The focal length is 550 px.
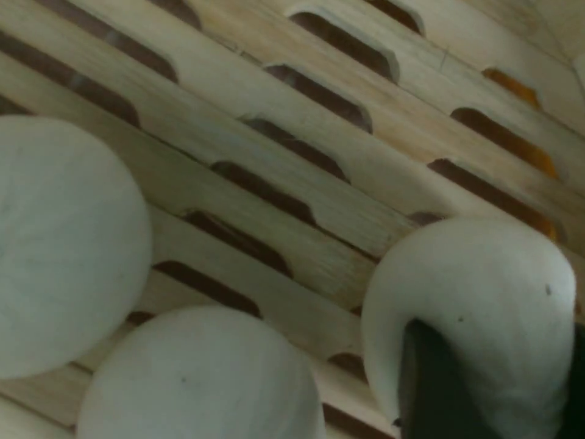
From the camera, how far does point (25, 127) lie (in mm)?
109

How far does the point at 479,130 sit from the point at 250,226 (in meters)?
0.066

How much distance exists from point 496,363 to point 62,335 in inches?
3.09

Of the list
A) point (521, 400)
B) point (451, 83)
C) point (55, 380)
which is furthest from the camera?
point (451, 83)

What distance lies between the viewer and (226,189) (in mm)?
138

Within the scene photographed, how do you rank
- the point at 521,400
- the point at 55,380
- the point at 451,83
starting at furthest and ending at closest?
the point at 451,83 > the point at 55,380 > the point at 521,400

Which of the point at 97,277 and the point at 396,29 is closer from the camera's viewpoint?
the point at 97,277

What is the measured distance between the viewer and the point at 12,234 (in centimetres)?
10.0

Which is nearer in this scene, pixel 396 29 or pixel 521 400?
pixel 521 400

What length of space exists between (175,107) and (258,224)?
1.42 inches

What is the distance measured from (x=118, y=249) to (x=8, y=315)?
0.023m

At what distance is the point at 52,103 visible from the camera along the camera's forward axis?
132mm

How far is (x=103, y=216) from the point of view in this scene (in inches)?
4.27

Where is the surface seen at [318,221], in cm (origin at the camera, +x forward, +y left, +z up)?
(14.1, -0.7, -0.1)

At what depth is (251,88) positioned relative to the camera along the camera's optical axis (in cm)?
14.2

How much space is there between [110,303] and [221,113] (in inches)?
2.21

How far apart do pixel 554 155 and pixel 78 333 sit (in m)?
0.126

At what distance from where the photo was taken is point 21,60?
0.437 ft

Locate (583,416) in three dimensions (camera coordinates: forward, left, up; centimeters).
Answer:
(9.1, -4.7, -3.2)

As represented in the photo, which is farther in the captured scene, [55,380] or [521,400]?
[55,380]

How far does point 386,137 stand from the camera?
0.480 feet

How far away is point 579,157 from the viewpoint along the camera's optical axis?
0.150m

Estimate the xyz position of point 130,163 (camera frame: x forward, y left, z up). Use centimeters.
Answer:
(13.5, 4.0, 1.4)
